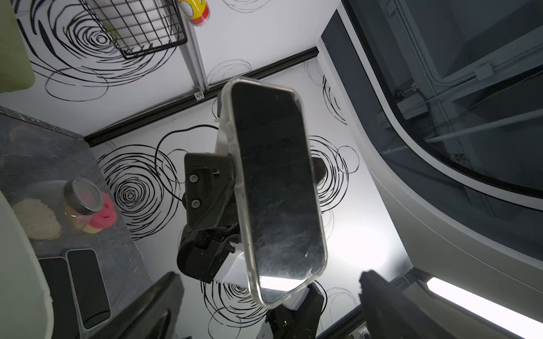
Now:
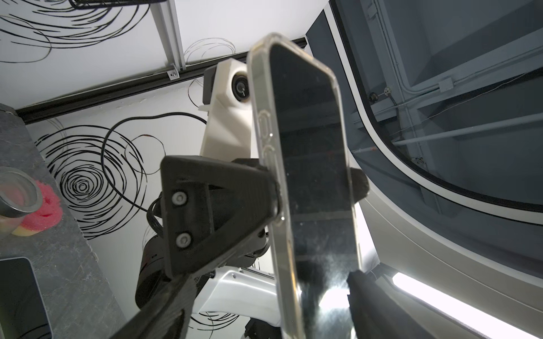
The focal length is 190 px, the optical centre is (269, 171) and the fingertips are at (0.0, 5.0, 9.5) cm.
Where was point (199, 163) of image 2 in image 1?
[203, 155]
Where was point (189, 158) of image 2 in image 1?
[200, 153]
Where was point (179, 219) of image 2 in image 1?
[193, 191]
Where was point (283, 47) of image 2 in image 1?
[245, 83]
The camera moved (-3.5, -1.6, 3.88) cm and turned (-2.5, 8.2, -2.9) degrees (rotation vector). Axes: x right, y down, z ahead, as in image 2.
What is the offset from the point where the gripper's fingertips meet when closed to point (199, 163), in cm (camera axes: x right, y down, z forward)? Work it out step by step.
In image 1: (203, 155)
Lens distortion: small
Corrected for the turn = (203, 155) rotated by (2.5, -8.2, 2.9) degrees = (171, 141)
Parallax in x = 171 - 199 = -28 px
Pixels from centre = 171 - 269 = -98 px
Depth = (focal length * move right - pixels from centre * move ahead) / parallax = (190 * (-3.5) - (-98) * 3.88) / (-28) = (-665 - (-380.24)) / (-28) = -284.76 / (-28) = 10.2 cm
Right of the camera = (x - centre x) * depth / focal length = (199 - 269) * 10.2 / 190 = -3.8 cm
Down from the camera = (y - centre y) * depth / focal length = (163 - 171) * 10.2 / 190 = -0.4 cm
From the fingertips = (right, down, depth) - fingertips = (-3.8, -0.4, 10.2) - (0.0, 5.0, 9.5) = (-3.8, -5.4, 0.7) cm
Between the fingers? no
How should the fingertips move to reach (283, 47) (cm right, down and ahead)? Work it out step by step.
In image 1: (245, 83)
Lens distortion: small
Corrected for the turn = (245, 83) rotated by (2.5, -8.2, 2.9) degrees = (221, 68)
Parallax in x = 221 - 283 = -62 px
Pixels from centre = 221 - 269 = -48 px
Depth = (focal length * move right - pixels from centre * move ahead) / parallax = (190 * (-3.5) - (-48) * 3.88) / (-62) = (-665 - (-186.24)) / (-62) = -478.76 / (-62) = 7.7 cm
Right of the camera: about 0.6 cm
Down from the camera: about -4.8 cm
From the fingertips = (right, down, depth) - fingertips = (0.6, -4.8, 7.7) - (0.0, 5.0, 9.5) = (0.6, -9.8, -1.8) cm
Between the fingers? no
